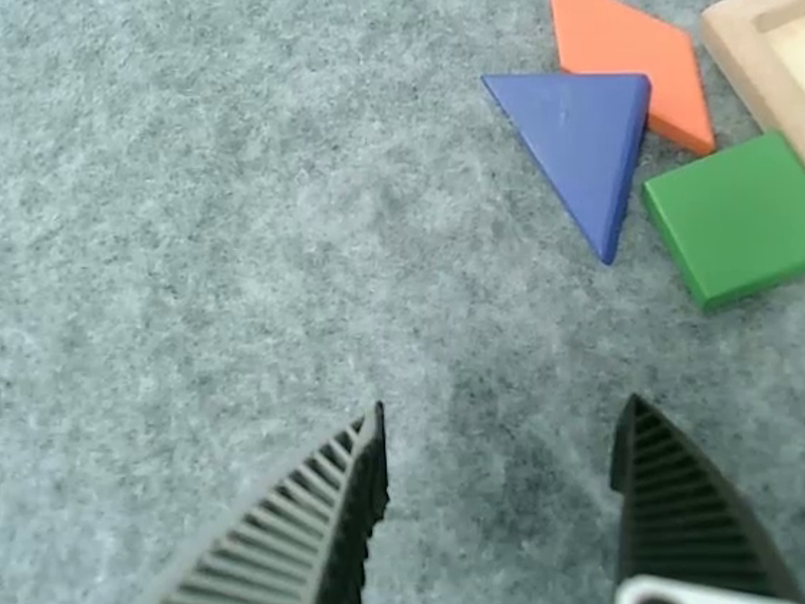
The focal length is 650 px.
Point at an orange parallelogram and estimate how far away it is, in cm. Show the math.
Pixel: (627, 52)
Edges: (550, 1), (706, 105)
Size in pixels = √((706 − 550)² + (105 − 1)²) = 187 px
Actual size ≈ 5.5 cm
Depth = focal length × actual size / size in pixels = 650 × 5.5 / 187 = 19.1 cm
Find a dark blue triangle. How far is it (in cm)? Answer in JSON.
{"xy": [578, 138], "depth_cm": 17.0}
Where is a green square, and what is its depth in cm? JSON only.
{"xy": [743, 214], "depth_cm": 15.6}
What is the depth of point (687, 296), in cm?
16.2
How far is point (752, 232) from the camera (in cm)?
15.4
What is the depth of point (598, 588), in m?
0.144
